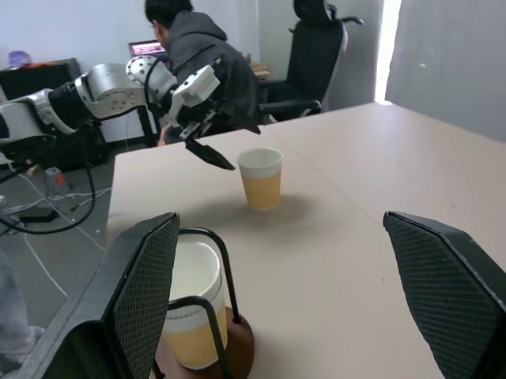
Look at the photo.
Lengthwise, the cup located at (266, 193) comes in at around 0.099m.
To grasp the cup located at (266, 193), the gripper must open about 0.057m.
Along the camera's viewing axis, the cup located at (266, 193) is 0.482m out.
